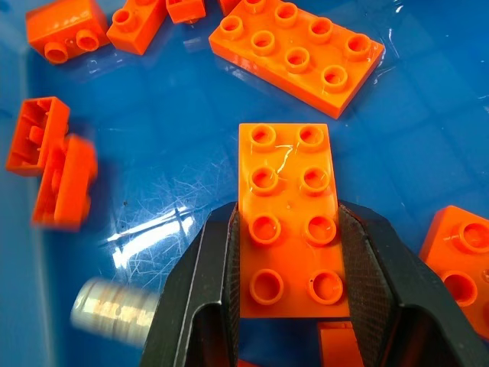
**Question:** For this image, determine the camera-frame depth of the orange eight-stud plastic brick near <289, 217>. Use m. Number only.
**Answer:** 0.092

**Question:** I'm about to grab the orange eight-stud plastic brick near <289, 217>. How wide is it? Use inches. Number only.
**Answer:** 1.1

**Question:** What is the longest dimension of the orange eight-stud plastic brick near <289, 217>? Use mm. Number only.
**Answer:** 63

